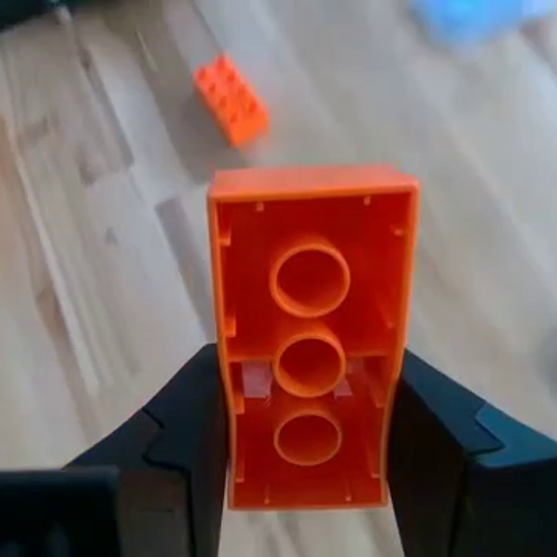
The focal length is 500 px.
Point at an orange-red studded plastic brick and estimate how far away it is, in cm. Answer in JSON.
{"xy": [311, 348], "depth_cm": 8.9}
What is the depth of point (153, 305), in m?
0.348
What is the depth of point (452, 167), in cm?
35.5
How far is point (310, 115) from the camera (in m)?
0.380
